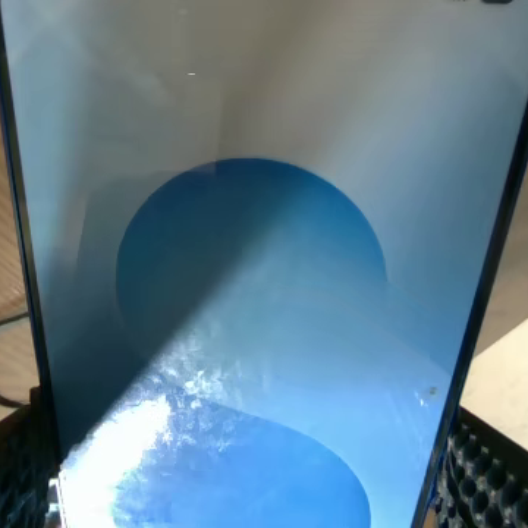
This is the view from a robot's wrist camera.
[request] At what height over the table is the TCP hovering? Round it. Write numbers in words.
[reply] Ten centimetres.
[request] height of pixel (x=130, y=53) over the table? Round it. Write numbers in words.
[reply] Six centimetres.
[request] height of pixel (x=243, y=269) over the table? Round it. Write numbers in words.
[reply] Eight centimetres.
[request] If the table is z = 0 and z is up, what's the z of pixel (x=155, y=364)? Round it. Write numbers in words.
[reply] Nine centimetres.
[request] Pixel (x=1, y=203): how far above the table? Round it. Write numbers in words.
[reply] Zero centimetres.
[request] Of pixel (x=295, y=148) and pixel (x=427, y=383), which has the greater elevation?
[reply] Pixel (x=427, y=383).
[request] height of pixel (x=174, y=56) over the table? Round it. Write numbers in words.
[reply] Six centimetres.
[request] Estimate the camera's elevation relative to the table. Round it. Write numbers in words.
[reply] Twelve centimetres.
